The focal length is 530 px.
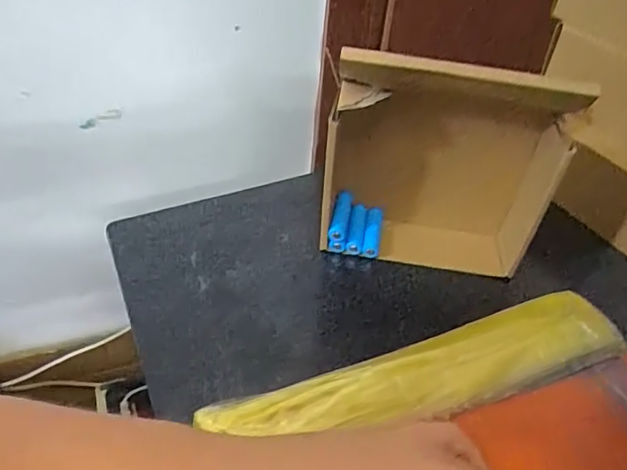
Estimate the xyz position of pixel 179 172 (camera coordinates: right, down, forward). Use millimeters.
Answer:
(-191, -89, 763)

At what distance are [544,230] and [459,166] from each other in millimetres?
105

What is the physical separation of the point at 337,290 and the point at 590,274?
0.779ft

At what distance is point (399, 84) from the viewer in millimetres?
358

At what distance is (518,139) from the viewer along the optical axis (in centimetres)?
41.3

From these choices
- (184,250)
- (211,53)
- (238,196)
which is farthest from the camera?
(211,53)

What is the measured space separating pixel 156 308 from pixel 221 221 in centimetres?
10.0

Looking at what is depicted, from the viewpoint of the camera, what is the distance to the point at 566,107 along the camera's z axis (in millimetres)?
345

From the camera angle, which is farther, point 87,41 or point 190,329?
point 87,41

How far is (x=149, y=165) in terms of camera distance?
0.74 metres

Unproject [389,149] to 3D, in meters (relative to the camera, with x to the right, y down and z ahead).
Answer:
(0.064, -0.072, 0.450)

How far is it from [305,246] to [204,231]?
89 mm

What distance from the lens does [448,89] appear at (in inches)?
14.04

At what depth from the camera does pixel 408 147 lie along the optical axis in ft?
1.46

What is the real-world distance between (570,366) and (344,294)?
0.667 ft

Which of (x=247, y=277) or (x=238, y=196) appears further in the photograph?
(x=238, y=196)

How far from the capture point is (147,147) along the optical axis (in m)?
0.71

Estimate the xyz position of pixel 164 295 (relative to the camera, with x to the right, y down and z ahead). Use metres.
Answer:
(-0.117, 0.048, 0.419)

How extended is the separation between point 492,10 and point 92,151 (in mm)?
701

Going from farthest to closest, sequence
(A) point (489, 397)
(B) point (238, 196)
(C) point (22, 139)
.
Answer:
(C) point (22, 139)
(B) point (238, 196)
(A) point (489, 397)

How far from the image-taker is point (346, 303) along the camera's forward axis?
431 mm

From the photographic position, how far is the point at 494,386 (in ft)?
0.82

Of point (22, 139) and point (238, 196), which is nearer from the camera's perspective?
point (238, 196)
